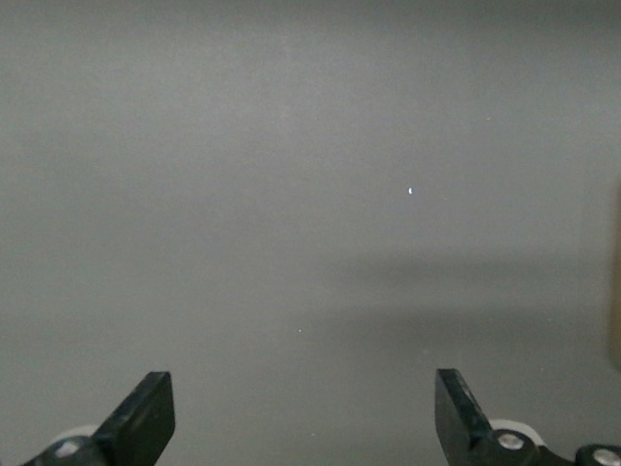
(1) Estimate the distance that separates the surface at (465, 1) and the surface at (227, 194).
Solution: Looks like 35.2 cm.
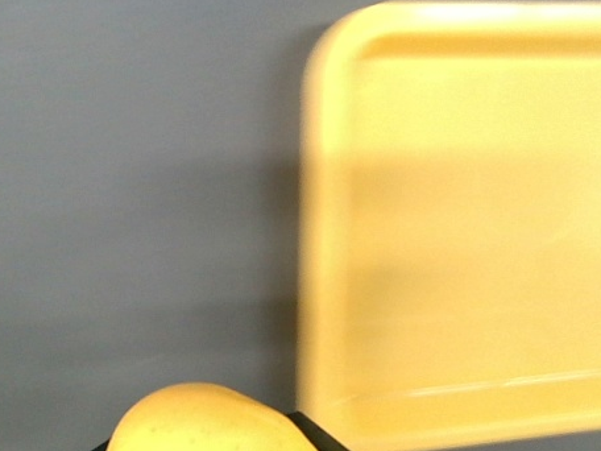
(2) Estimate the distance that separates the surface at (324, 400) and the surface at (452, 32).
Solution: Looks like 22.0 cm.
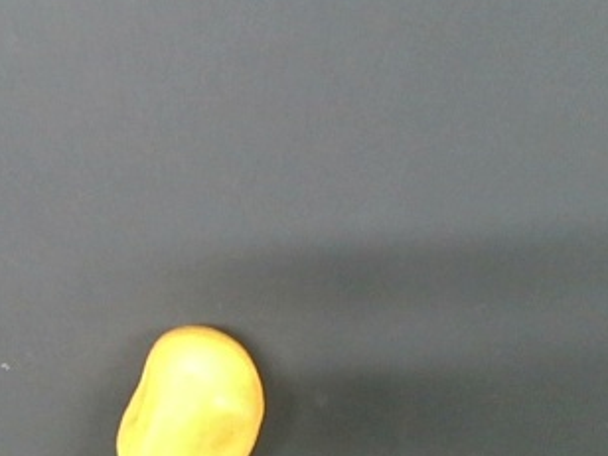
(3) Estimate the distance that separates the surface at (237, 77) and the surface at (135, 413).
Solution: Looks like 16.2 cm.
